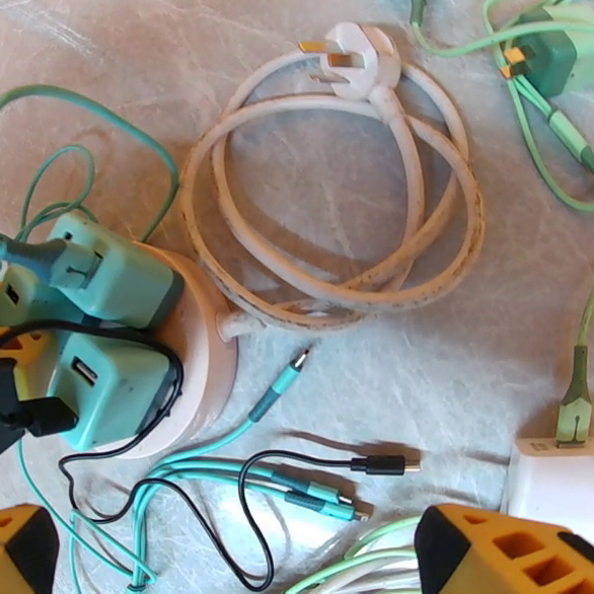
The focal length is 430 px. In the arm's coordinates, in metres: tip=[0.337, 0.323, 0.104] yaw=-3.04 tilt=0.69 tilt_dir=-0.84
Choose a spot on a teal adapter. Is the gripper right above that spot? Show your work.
Teal adapter: at (116, 383)
Going straight down, the gripper lands at: (339, 436)
Gap right in the image ≈ -0.056 m
Gap up in the image ≈ 0.028 m
Image right, in the arm's axes = (cos(yaw), sin(yaw)) = (cos(-3.04), sin(-3.04)) = (-0.995, -0.101)
Image up, in the arm's axes = (-sin(yaw), cos(yaw)) = (0.101, -0.995)
Move = gap right * image right + gap up * image up = -0.056 * (-0.995, -0.101) + 0.028 * (0.101, -0.995) = (0.059, -0.022) m
New position = tip + move = (0.337, 0.323) + (0.059, -0.022) = (0.396, 0.301) m
Length of the move = sqrt(0.059^2 + (-0.022)^2) = 0.063 m
Lined up (within 0.02 m)? 0.063 >= 0.02, so no
